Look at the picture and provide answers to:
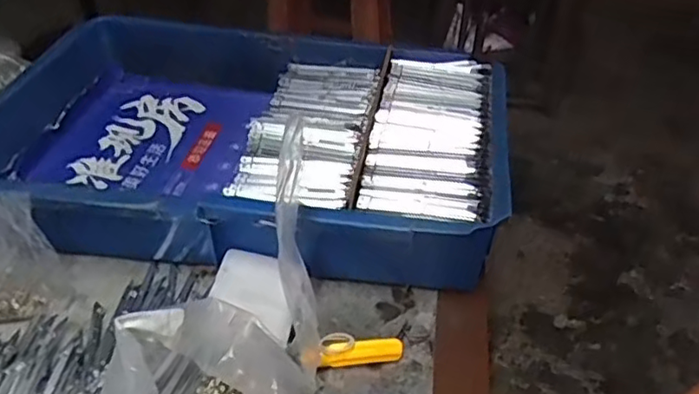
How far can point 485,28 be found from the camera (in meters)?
1.922

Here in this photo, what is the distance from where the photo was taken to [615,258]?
4.446ft

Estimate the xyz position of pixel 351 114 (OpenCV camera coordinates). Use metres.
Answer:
(0.004, -0.077, 0.591)

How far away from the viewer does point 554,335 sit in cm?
120.9

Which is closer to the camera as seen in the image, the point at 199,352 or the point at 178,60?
the point at 199,352

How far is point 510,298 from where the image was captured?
1328mm

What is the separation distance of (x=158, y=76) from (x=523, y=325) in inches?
33.86

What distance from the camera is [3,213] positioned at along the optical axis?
446 mm

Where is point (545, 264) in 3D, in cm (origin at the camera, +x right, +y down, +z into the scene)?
(44.5, 15.3, 136.2)

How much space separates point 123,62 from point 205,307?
0.400m

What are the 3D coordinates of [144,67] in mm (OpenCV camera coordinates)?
(-212, -135, 692)

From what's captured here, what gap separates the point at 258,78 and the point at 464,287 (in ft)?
1.093

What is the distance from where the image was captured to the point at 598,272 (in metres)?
1.323

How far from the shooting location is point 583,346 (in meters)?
1.186

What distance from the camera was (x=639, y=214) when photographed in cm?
147.0

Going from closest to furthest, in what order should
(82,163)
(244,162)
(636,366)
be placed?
(244,162) < (82,163) < (636,366)

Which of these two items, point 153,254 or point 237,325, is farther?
point 153,254

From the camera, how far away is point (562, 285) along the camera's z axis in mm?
1297

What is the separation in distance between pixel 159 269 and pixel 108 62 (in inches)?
11.09

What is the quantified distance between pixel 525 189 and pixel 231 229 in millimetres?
1146

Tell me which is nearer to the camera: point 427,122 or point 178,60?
point 427,122

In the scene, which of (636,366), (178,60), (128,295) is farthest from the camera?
(636,366)

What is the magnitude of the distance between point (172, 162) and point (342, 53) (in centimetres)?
19.8
